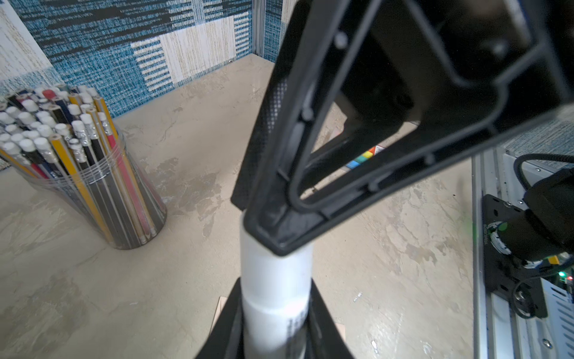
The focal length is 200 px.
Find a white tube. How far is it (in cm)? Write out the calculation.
Location: (273, 317)
Endpoints: (241, 287), (310, 287)
Apparent span = 310 - 241 = 69 px
True span ~ 2.2 cm
Distance = focal length * true span / apparent span = 200 * 2.2 / 69 = 6.4 cm
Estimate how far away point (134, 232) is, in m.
0.263
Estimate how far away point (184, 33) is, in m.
0.522
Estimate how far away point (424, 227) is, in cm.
35.4
